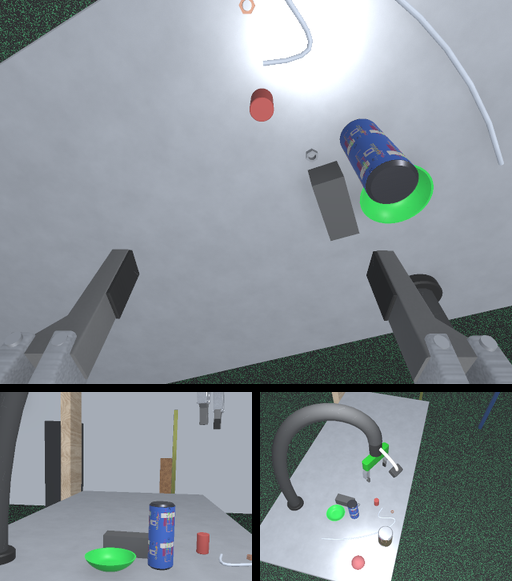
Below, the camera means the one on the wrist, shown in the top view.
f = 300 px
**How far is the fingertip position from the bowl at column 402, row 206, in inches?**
About 15.9 in

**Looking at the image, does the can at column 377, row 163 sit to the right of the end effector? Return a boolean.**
True

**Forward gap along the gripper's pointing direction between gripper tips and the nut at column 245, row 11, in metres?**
About 0.291 m

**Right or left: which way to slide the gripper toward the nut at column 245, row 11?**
Left

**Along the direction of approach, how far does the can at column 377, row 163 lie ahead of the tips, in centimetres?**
About 17.2 cm

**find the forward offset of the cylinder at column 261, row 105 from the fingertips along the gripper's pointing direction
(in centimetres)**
About 25.2 cm

